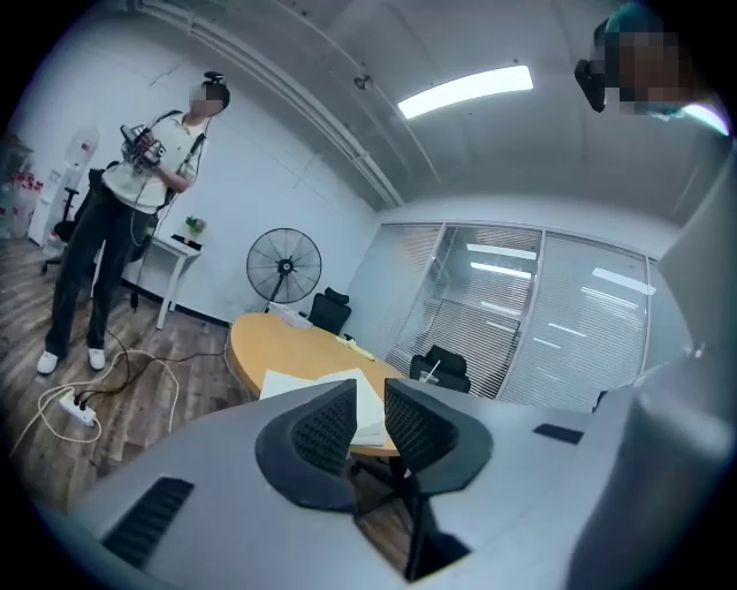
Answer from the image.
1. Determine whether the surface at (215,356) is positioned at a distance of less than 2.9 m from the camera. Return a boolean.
true
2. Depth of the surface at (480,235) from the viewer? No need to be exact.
The surface at (480,235) appears at a camera distance of 1.6 m.
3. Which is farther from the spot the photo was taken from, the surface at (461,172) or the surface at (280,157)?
Of the surface at (461,172) and the surface at (280,157), the one with the larger depth is the surface at (461,172).
